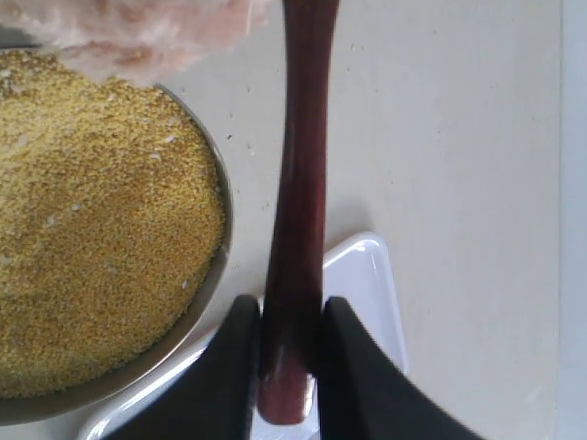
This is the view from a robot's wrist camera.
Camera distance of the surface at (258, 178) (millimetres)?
About 317 millimetres.

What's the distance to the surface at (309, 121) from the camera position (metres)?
About 0.108 metres.

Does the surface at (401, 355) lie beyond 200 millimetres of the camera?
Yep.

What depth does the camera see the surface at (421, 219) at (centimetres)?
About 43.1 centimetres.

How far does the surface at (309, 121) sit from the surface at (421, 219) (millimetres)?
About 341 millimetres.

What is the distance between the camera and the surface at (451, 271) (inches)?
About 19.1 inches.

